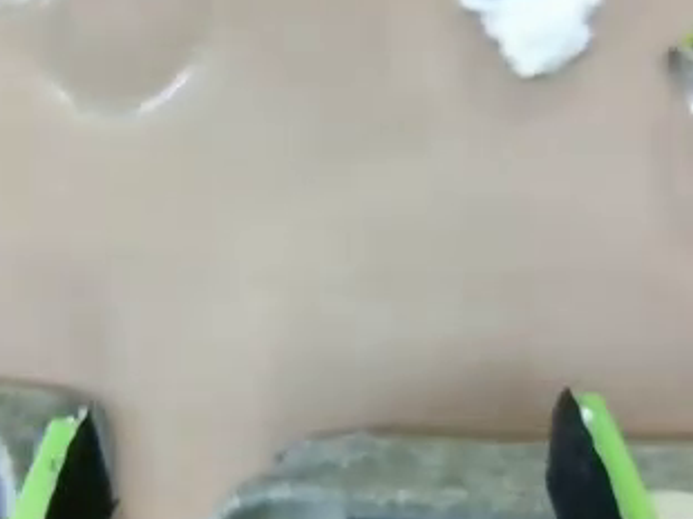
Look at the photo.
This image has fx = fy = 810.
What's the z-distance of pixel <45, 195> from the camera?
Approximately 388 millimeters.

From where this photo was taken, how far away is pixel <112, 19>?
Around 385 millimeters.

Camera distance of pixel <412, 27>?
Looks like 360 millimeters.

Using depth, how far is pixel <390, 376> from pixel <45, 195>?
My estimate is 190 millimeters.

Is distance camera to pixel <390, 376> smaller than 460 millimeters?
Yes.

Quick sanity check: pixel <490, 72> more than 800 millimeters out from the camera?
No.

